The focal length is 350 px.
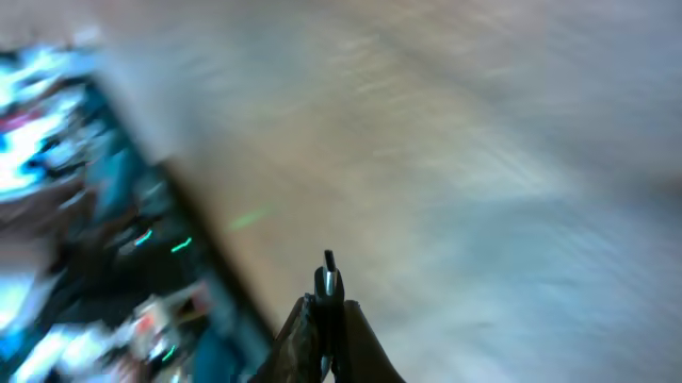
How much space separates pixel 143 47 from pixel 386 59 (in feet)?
1.364

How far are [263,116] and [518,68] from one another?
170 millimetres

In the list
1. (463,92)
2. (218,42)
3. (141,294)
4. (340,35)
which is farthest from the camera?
(141,294)

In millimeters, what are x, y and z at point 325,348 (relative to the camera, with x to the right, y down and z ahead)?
(-3, 35, 76)

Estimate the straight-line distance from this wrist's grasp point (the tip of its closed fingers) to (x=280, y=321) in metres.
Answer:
0.255

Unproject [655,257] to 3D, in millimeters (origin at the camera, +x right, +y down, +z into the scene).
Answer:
(85, 18, 91)

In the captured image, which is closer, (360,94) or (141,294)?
(360,94)

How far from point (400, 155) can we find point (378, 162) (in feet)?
0.047

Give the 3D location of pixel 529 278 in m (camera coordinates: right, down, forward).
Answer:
(0.067, 0.031, 0.121)

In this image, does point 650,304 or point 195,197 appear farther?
point 195,197

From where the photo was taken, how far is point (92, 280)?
313 mm

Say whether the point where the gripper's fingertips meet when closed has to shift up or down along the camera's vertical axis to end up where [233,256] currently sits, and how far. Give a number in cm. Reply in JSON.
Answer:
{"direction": "down", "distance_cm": 3.8}

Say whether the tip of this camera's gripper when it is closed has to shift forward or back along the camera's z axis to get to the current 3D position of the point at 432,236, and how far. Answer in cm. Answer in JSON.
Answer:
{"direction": "forward", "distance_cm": 5.5}

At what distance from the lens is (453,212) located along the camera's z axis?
13.8 centimetres

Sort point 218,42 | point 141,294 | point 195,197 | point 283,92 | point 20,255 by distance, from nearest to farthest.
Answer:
1. point 283,92
2. point 218,42
3. point 20,255
4. point 141,294
5. point 195,197

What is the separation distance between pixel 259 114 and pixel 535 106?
7.14 inches

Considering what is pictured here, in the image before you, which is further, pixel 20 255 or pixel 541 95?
pixel 20 255

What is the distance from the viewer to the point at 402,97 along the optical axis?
0.141 meters

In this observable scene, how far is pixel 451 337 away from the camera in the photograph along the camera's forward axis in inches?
6.24

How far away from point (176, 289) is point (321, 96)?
28.3 centimetres

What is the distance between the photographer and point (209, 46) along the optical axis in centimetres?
27.5

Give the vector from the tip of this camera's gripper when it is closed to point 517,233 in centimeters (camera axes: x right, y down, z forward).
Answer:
(6.2, -2.0, 2.5)

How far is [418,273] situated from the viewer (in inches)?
6.44

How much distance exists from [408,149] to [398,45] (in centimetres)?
4.2

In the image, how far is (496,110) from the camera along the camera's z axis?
11.3 centimetres

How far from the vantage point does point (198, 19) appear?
277 millimetres

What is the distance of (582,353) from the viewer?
114 millimetres
